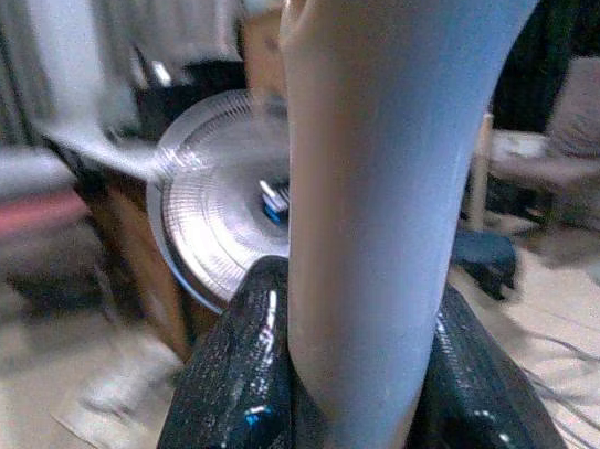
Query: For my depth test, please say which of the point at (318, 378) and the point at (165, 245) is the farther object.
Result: point at (165, 245)
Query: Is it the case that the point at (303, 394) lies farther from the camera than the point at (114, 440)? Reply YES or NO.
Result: NO
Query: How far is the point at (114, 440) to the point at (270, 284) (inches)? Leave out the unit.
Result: 45.4
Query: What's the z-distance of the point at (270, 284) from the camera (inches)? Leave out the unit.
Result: 2.8
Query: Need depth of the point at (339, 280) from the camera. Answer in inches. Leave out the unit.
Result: 2.2
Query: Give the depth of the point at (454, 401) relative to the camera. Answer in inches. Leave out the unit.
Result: 2.2
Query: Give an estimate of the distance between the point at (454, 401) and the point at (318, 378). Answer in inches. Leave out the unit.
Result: 0.7
